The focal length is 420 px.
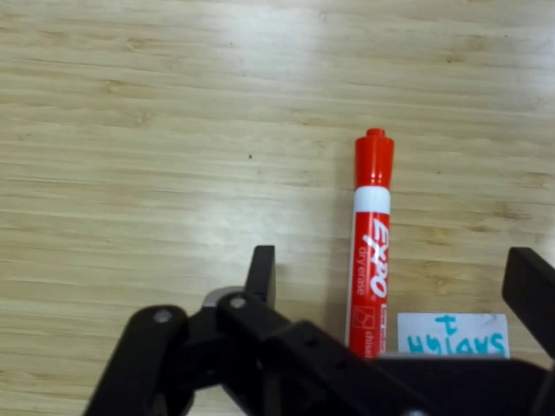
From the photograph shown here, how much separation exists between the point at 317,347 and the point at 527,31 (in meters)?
0.203

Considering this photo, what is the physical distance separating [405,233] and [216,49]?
130 millimetres

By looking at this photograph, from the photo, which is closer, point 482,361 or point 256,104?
point 482,361

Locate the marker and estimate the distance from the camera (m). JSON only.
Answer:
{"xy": [371, 243], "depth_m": 0.176}

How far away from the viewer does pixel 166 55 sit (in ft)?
0.710

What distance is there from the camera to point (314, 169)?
0.661 ft

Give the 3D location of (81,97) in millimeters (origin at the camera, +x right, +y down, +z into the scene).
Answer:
(-95, -54, 216)

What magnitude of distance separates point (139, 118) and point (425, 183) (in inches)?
5.56

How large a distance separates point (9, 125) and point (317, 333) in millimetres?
195

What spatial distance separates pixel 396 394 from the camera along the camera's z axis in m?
0.073

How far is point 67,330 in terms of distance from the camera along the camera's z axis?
198 millimetres

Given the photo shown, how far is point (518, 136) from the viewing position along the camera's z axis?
7.74 inches

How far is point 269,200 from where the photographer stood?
0.200 metres

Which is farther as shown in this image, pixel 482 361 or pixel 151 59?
pixel 151 59

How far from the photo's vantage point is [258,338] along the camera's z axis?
0.096 meters

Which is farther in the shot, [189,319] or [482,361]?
[189,319]

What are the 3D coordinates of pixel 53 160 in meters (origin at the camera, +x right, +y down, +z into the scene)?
(-0.106, -0.023, 0.211)

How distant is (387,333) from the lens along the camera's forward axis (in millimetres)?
187
